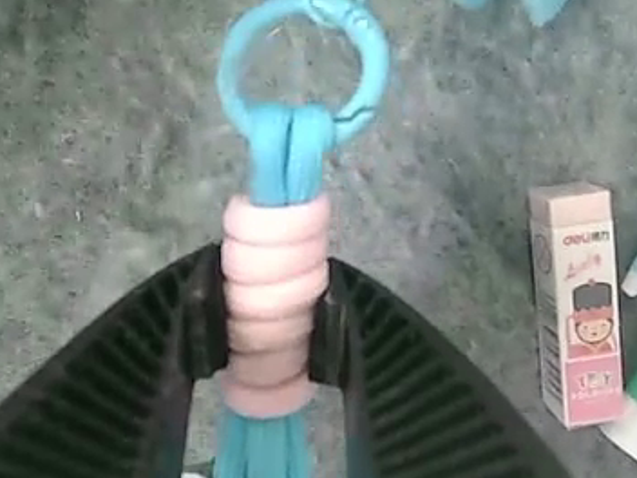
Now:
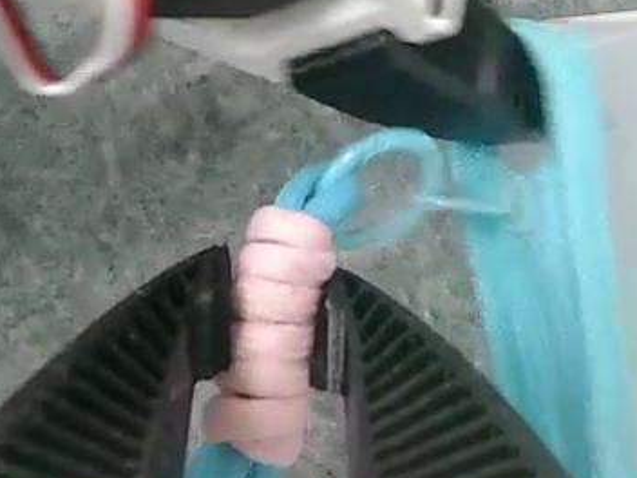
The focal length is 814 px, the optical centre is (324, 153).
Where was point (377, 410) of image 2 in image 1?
on the gripper
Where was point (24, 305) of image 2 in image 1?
out of view
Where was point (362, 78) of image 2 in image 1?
moved
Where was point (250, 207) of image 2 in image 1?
[119, 91]
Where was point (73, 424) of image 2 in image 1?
on the gripper
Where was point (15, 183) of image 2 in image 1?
out of view
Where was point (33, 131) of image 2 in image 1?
out of view
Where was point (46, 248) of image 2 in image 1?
out of view
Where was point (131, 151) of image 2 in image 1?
out of view
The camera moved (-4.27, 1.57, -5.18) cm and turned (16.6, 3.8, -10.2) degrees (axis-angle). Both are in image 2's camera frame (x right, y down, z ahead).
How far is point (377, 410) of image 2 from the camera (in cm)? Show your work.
Same point in image 1: it moves with the camera, so can't triangulate
Estimated depth ≈ 9.9 cm
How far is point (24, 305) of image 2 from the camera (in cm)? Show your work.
Same point in image 1: out of view, so can't triangulate
Estimated depth ≈ 23.0 cm
